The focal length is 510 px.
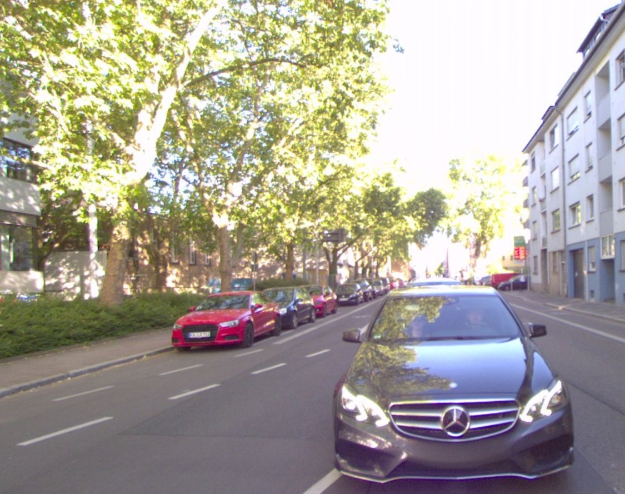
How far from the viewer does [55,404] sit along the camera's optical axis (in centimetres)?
869

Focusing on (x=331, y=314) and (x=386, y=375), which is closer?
(x=386, y=375)

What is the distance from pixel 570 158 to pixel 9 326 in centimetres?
2854

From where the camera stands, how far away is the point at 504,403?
3207 millimetres

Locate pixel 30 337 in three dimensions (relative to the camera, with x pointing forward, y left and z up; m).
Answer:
(12.73, 5.92, -2.06)

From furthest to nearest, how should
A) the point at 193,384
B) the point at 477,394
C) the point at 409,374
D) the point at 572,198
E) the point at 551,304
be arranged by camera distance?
1. the point at 572,198
2. the point at 551,304
3. the point at 193,384
4. the point at 409,374
5. the point at 477,394

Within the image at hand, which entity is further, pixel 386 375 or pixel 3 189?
pixel 3 189

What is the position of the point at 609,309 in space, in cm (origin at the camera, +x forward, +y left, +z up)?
(1952, -1293, -265)

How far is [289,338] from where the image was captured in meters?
15.7

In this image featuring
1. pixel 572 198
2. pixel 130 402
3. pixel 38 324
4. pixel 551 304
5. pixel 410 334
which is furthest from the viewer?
pixel 572 198

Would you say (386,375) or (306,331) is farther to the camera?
(306,331)

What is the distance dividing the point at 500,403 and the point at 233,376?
7.23 m

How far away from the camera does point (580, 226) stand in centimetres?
2679

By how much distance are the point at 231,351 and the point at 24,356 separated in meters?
4.20

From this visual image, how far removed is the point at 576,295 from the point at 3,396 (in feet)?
94.7

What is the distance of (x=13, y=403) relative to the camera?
9.11m

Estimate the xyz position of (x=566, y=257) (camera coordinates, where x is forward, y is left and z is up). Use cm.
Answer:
(2945, -1628, -60)

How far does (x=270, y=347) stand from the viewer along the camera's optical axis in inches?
544

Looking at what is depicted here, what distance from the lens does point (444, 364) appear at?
13.5ft

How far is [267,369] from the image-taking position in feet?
33.9

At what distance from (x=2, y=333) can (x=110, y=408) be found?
18.7 feet

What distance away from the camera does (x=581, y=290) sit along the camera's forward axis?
1084 inches

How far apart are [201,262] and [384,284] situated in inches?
778
